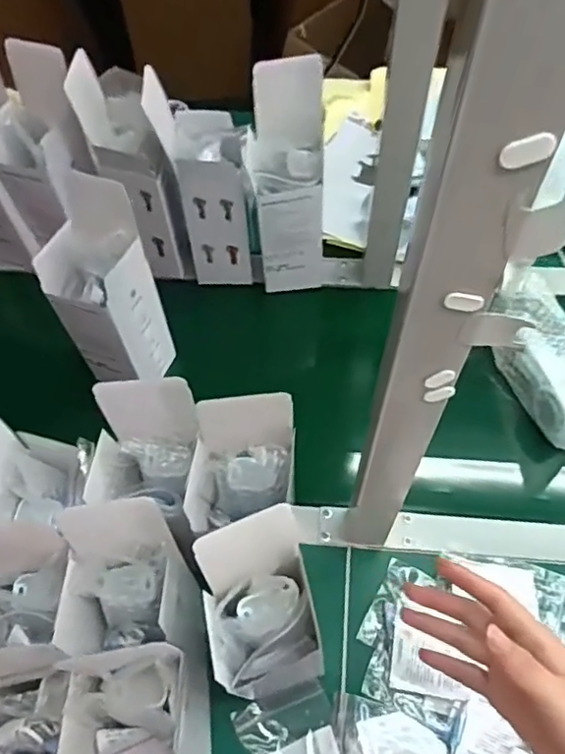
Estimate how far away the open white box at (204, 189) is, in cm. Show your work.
Edge pixels: (150, 67), (218, 286)
Real size ≈ 26.2 cm
Apparent size = √((218 − 150)² + (286 − 67)²) = 229 px
Focal length ≈ 600 px
Depth = focal length × real size ÷ apparent size = 600 × 26.2 ÷ 229 = 68.6 cm
